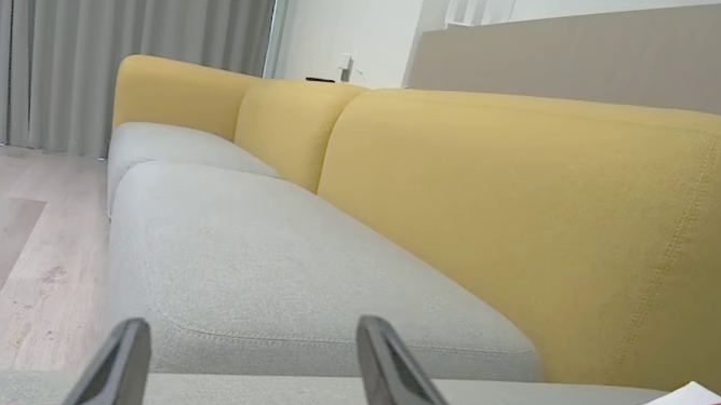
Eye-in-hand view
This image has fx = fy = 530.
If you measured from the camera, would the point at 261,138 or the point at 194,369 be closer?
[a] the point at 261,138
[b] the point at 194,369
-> [b]
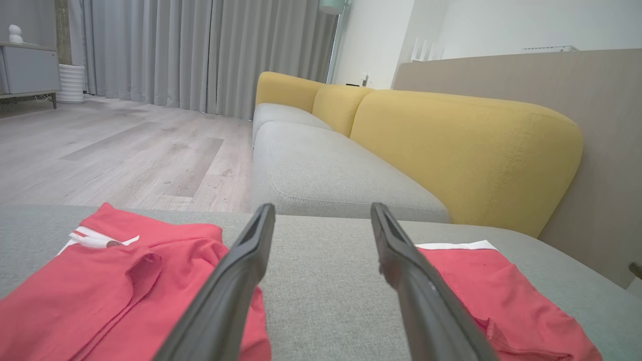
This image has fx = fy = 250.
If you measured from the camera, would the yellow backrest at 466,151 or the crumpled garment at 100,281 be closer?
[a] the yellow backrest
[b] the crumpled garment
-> [b]
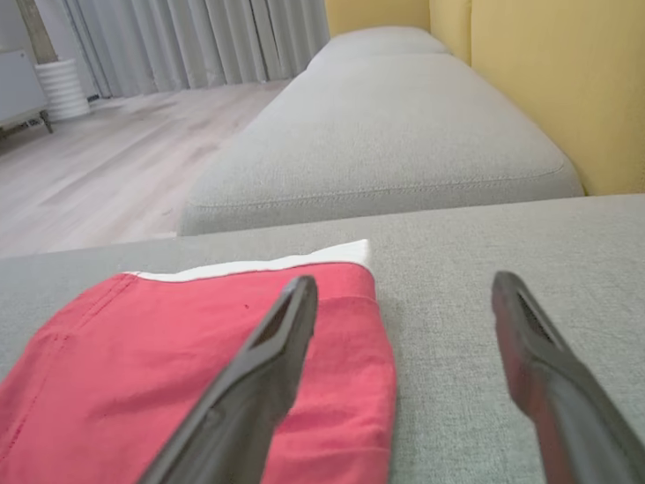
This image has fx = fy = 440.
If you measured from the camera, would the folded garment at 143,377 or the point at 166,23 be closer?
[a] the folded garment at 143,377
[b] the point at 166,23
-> [a]
